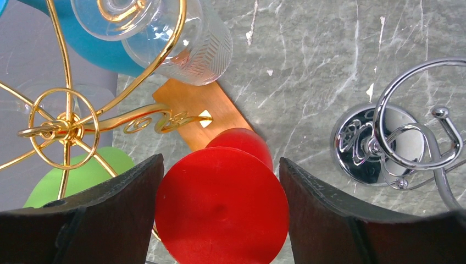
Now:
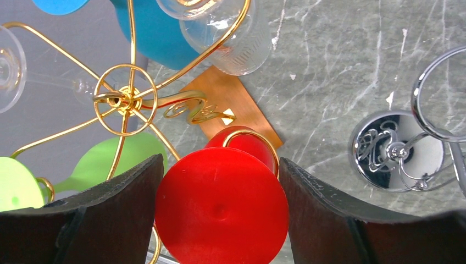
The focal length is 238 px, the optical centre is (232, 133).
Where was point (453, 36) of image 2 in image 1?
[431, 22]
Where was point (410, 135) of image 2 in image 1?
[391, 128]
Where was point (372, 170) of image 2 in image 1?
[356, 164]
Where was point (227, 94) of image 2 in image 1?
[203, 95]
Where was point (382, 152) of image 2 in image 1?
[364, 146]
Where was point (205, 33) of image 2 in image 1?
[147, 48]
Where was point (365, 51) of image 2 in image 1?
[343, 42]
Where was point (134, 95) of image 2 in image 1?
[75, 123]
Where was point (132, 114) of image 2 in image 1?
[73, 144]
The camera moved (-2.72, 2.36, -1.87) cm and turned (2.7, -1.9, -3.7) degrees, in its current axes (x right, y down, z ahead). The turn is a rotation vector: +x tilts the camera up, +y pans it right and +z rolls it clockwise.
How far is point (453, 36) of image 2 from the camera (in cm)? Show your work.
In image 1: (431, 22)
Lens distortion: small
Without the rotation = (431, 22) rotated by (-2.7, 1.9, 3.7) degrees = (447, 46)
Shift in y = 46 - 36 = 10 px
Pixels from centre = 46 - 133 = -87 px
Depth = (focal length * move down - pixels from centre * move ahead) / shift = (238 * 2.36 - (-87) * (-1.87)) / 10 = (561.68 - 162.69) / 10 = 398.99 / 10 = 39.9 cm
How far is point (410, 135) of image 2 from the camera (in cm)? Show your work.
In image 1: (391, 128)
Lens distortion: small
Without the rotation = (391, 128) rotated by (-2.7, 1.9, 3.7) degrees = (402, 150)
Shift in y = 150 - 135 = 15 px
Pixels from centre = 150 - 133 = 17 px
Depth = (focal length * move down - pixels from centre * move ahead) / shift = (238 * 2.36 - 17 * (-1.87)) / 15 = (561.68 - (-31.79)) / 15 = 593.47 / 15 = 39.6 cm
